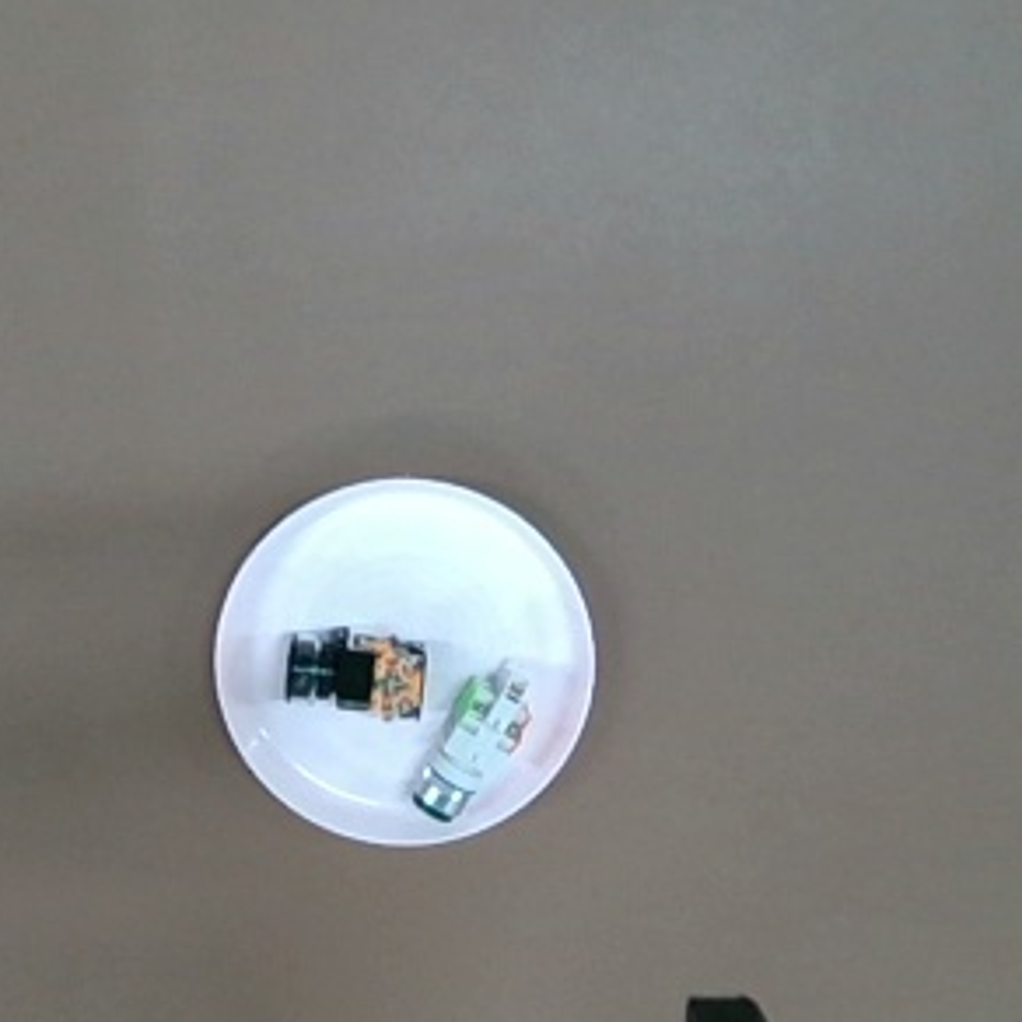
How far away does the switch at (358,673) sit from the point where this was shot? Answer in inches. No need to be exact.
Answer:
About 26 inches.
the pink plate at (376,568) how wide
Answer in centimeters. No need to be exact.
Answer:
About 19 centimeters.
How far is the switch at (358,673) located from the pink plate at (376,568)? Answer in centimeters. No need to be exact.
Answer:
About 5 centimeters.
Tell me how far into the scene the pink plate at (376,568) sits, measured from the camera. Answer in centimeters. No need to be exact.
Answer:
About 66 centimeters.
